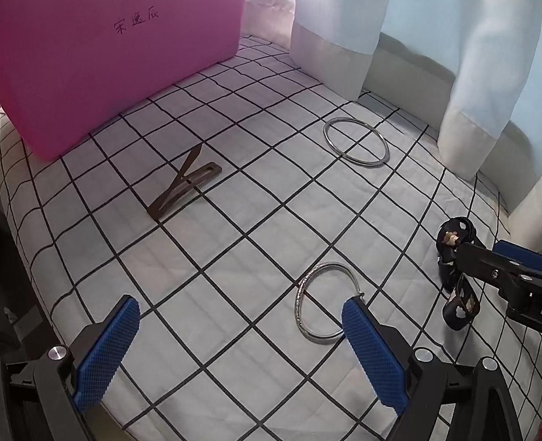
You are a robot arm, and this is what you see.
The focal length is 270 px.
Input: Camera-to-checked cloth near (241,220) range? A rough figure will do.
Output: about 19 centimeters
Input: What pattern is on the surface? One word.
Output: Grid
Input: Depth of the pink bin near (102,54) from the viewer? A rough figure will do.
Output: about 16 centimeters
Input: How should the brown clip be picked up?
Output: Grip it gently across its narrow width so that it isn't bent or snapped.
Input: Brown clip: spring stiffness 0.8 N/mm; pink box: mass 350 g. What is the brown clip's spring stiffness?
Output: The brown clip's spring stiffness is 0.8 N/mm.
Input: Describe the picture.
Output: Two silver rings, a brown clip and a shiny black item lie on a white cloth with dark grid lines, near a pink box and pale curtains, with gripper parts at the edges.
